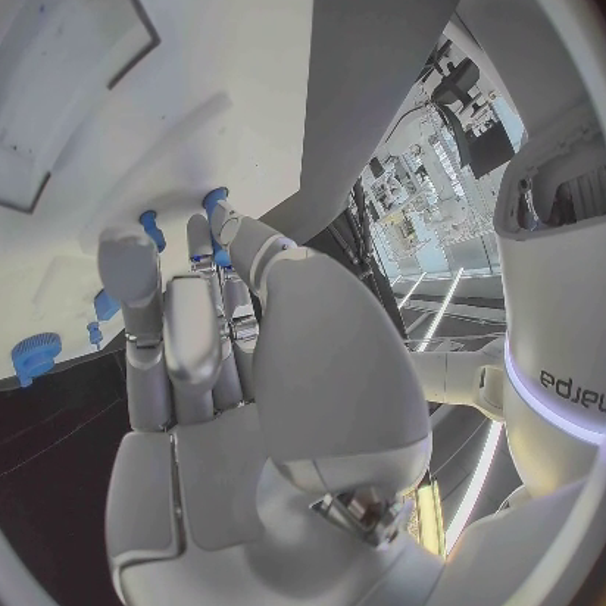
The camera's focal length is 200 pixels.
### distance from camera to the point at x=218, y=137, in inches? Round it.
3 in or so.

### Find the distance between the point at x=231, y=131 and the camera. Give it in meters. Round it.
Approximately 0.09 m.

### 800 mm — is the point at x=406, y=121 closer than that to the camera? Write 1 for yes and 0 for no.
0

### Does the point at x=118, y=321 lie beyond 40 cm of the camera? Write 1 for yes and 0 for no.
0

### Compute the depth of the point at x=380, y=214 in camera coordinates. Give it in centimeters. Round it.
Roughly 307 cm.

